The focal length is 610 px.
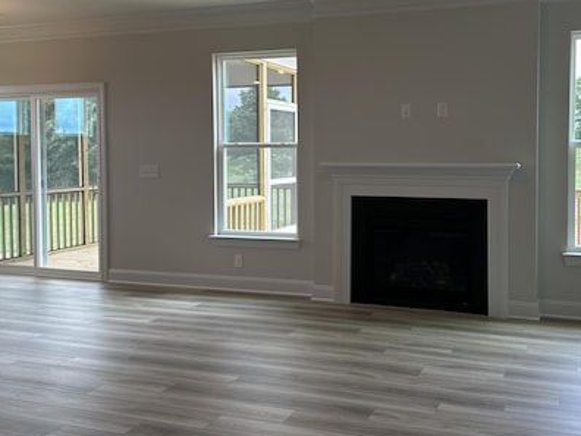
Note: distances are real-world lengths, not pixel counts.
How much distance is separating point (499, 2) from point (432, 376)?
9.62 feet

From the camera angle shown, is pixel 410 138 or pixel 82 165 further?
pixel 82 165

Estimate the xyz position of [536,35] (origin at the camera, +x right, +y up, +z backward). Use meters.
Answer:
(1.92, 1.42, -4.55)

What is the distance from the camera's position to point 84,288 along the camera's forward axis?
629 centimetres

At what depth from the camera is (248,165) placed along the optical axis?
5.97 meters

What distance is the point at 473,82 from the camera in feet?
15.7

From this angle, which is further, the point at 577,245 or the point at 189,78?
the point at 189,78

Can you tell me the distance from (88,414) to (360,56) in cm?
343

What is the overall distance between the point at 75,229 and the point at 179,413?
4.11 metres

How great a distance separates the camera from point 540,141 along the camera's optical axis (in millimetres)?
4709

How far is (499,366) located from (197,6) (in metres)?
4.09

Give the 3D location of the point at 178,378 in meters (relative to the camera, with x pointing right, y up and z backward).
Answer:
(-0.64, -0.92, -3.74)

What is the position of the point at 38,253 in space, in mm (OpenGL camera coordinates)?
(-2689, -362, -6973)

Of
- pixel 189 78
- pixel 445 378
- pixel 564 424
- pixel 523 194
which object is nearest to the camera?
pixel 564 424

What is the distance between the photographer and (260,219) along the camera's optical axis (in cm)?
597

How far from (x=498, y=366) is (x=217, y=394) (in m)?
1.68

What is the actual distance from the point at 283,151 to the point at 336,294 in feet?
4.65

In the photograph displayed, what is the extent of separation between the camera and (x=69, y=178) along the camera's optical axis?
6.77 metres

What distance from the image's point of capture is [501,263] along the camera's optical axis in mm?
4830

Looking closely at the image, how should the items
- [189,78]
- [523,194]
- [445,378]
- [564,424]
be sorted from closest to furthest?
1. [564,424]
2. [445,378]
3. [523,194]
4. [189,78]

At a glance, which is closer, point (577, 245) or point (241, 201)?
point (577, 245)

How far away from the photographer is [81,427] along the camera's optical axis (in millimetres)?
3121

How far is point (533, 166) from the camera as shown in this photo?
466cm
